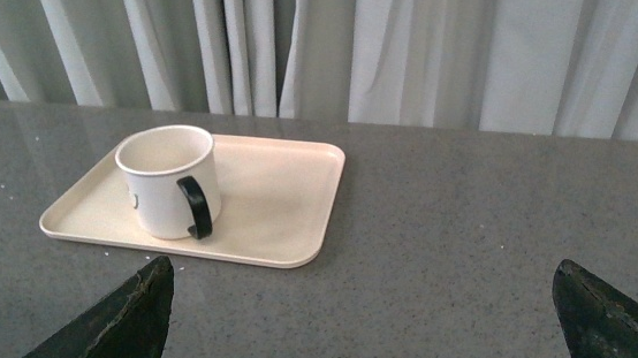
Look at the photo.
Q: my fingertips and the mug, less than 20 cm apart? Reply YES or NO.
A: NO
